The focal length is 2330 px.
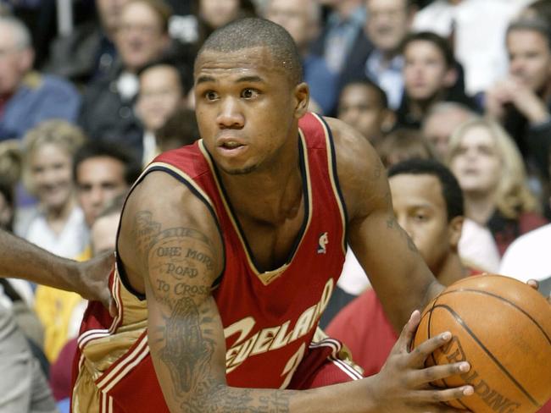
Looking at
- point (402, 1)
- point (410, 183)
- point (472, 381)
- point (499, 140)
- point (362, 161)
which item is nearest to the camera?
point (472, 381)

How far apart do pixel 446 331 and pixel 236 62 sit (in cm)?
106

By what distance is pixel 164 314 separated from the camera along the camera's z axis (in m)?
7.04

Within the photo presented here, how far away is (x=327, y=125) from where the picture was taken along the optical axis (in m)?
8.20

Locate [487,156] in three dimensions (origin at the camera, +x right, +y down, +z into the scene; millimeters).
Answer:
(1313, -307, 14414)

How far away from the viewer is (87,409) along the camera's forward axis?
336 inches

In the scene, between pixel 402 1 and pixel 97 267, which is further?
pixel 402 1

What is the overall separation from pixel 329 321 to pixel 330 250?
3.88 m

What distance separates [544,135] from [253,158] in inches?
306

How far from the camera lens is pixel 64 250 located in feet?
52.2

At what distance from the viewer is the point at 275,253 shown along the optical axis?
7875mm

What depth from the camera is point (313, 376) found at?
8.57 metres

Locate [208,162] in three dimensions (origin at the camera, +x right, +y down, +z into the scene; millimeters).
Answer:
(-220, -145, 7598)

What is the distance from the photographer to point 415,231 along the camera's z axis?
1085 centimetres

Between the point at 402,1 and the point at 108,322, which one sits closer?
the point at 108,322

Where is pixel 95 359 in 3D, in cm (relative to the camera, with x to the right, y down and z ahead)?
(-64, 54, 825)

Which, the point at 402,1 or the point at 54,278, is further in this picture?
the point at 402,1

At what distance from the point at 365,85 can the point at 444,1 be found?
271 cm

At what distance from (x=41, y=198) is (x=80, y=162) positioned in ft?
4.48

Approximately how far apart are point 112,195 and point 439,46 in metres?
2.76

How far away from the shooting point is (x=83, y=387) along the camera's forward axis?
8562 mm

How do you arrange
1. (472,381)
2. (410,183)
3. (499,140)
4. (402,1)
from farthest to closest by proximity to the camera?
(402,1)
(499,140)
(410,183)
(472,381)

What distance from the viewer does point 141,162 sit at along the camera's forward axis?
1637 cm
